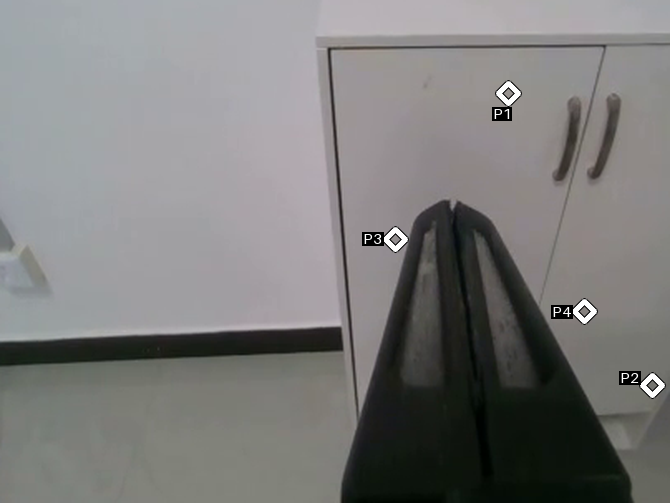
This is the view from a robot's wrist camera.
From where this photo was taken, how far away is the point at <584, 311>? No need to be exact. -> 616 millimeters
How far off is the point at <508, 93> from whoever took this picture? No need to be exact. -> 427 millimeters
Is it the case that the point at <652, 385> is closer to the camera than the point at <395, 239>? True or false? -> false
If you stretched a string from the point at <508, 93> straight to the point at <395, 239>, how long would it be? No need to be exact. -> 175 millimeters
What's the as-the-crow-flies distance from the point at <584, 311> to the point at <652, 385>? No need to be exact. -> 227 millimeters
